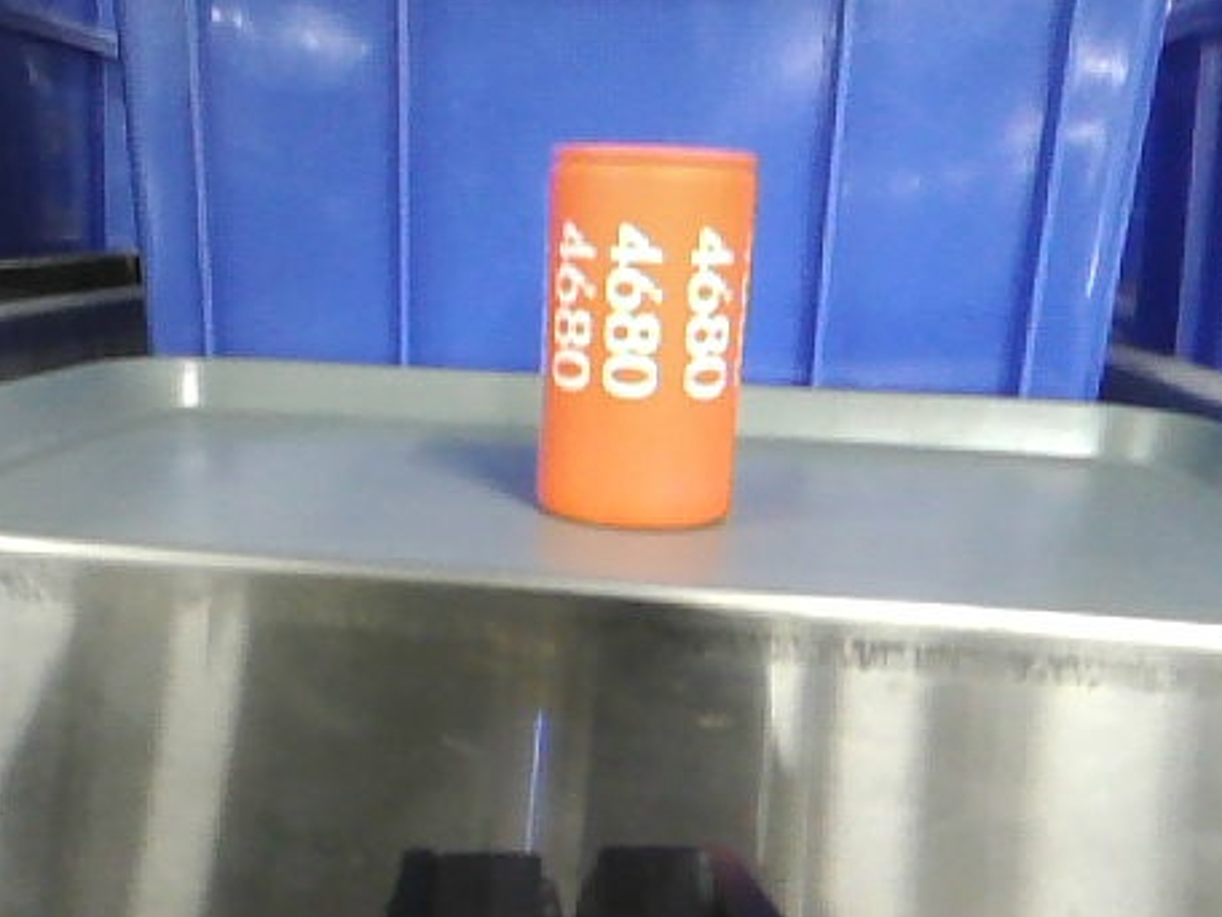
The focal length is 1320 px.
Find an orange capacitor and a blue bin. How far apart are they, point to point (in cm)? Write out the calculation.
Orange capacitor: pixel (647, 218), depth ≈ 27.1 cm
Blue bin: pixel (344, 138), depth ≈ 42.9 cm
Difference in the image plane ≈ 11.1 cm
Depth difference = 42.9 - 27.1 = 15.8 cm
Total distance = √(difference in the image plane² + depth difference²) = √(11.1² + 15.8²) = 19.3 cm
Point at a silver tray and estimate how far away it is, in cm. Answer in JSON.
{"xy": [100, 668], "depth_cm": 19.1}
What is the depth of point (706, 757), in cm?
18.4
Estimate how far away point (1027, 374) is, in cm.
42.6
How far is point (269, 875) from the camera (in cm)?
19.8
